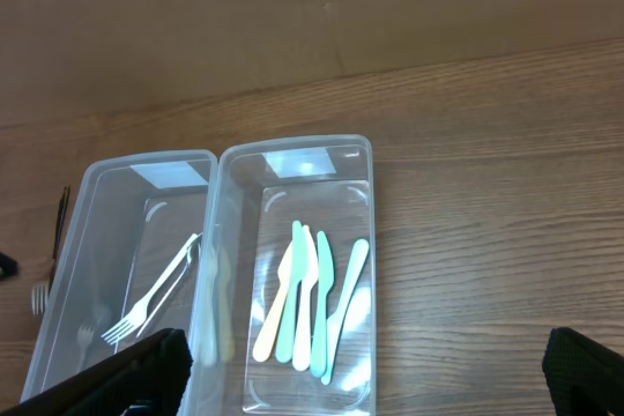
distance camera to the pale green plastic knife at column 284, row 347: 17.6 in
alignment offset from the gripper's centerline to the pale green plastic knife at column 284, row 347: Left: 3.7 in / down: 10.5 in
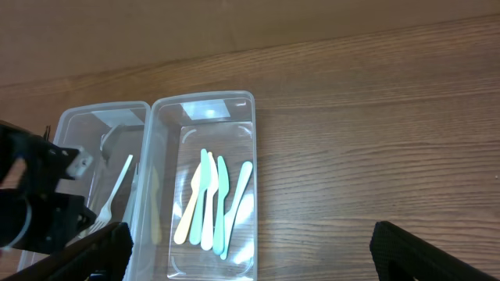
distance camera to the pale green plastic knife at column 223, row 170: 18.8 in
